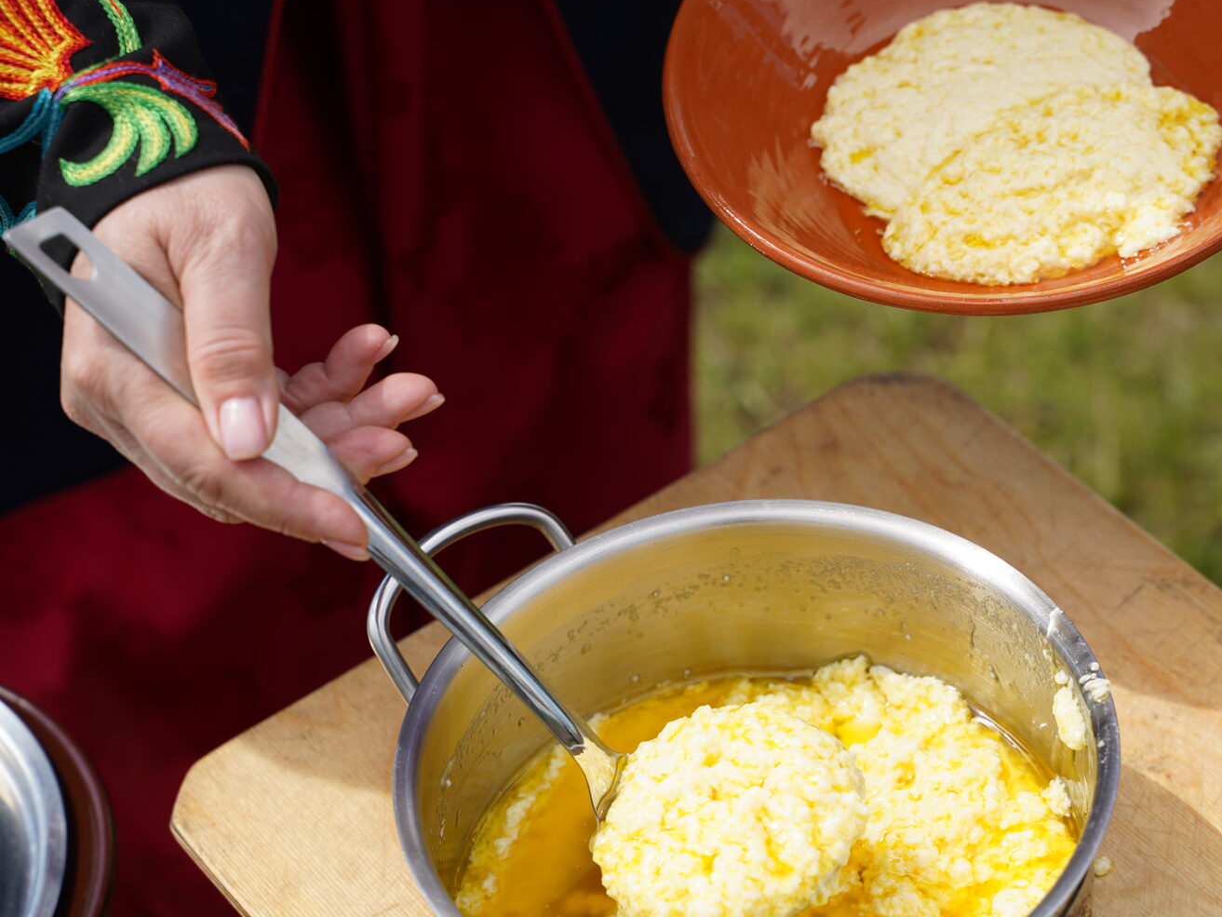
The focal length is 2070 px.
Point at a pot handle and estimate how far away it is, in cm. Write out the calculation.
Position in the image: (435, 548)
Opposite edges: (372, 649), (535, 505)
Size in the image = sqrt((535 - 372)^2 + (649 - 505)^2) = 217 px
True size ≈ 6.7 cm
Distance from the camera = focal length * true size / size in the image = 2070 * 6.7 / 217 = 63.9 cm
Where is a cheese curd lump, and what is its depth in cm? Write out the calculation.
Position in the image: (1013, 143)
Opposite edges: (811, 131), (1214, 159)
Size in the image = sqrt((1214 - 811)^2 + (159 - 131)^2) = 404 px
True size ≈ 14.2 cm
Distance from the camera = focal length * true size / size in the image = 2070 * 14.2 / 404 = 72.8 cm
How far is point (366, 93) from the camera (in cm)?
77.6
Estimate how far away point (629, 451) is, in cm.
99.0
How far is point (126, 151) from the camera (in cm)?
59.1
